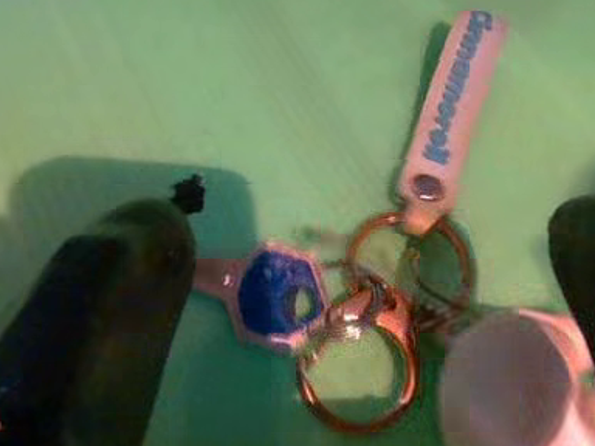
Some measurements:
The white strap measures 1.6 centimeters across.
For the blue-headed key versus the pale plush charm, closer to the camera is the pale plush charm.
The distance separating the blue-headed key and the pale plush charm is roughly 5.8 centimeters.
